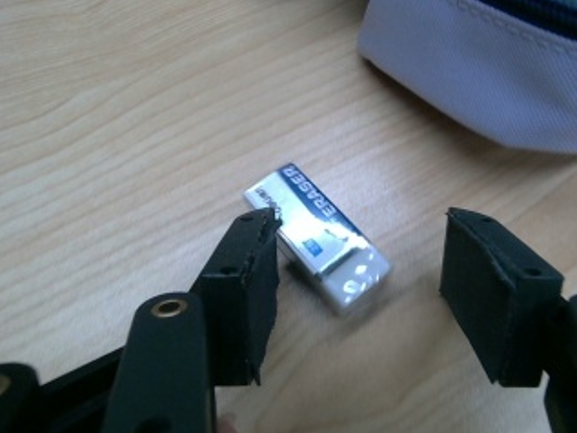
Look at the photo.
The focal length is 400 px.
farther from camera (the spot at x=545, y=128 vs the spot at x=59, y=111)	the spot at x=59, y=111
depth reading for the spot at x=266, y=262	8.1cm
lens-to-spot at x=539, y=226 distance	11.3cm
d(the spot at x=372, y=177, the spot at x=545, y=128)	5.0cm
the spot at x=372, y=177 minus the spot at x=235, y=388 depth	2.6cm
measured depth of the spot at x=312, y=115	13.9cm
